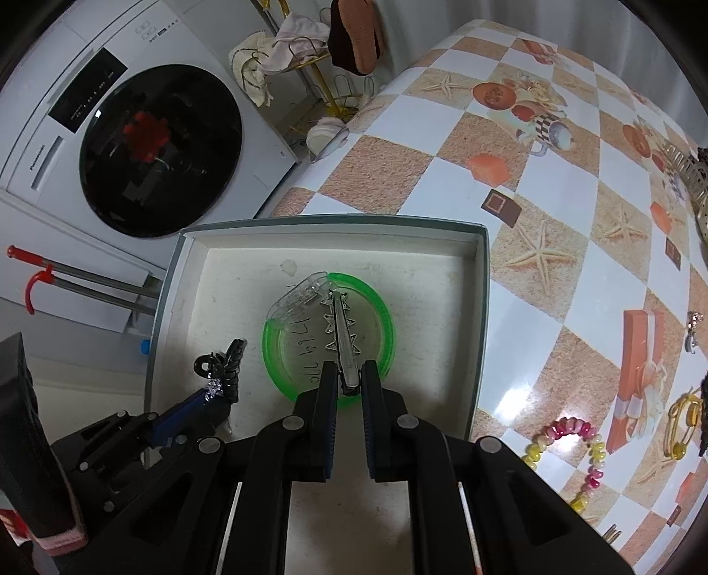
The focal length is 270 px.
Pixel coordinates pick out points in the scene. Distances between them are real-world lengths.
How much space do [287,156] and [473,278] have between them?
0.967 metres

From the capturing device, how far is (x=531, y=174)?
147 mm

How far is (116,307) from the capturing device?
0.622 meters

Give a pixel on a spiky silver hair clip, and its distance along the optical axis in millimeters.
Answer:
(340, 330), 144 millimeters

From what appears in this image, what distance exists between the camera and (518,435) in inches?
4.62

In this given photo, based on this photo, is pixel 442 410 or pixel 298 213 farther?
pixel 298 213

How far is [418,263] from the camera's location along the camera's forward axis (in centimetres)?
15.5

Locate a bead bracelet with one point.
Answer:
(571, 447)

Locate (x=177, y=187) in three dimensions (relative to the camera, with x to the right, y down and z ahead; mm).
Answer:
(-476, -320, 608)

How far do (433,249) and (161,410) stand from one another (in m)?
0.232

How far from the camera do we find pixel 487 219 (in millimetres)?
151

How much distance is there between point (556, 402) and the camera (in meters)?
0.114

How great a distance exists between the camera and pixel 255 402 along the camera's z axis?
163 mm

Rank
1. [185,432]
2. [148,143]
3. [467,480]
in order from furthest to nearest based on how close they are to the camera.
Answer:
1. [148,143]
2. [185,432]
3. [467,480]

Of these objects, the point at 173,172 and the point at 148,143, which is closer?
the point at 148,143

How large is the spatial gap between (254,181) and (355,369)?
2.947ft

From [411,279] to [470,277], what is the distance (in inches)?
1.36

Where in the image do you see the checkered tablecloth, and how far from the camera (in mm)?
(552,212), 138 mm

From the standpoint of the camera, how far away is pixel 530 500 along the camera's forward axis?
0.142 ft

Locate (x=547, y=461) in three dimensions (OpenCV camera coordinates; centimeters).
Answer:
(11.7, 9.3, 10.6)
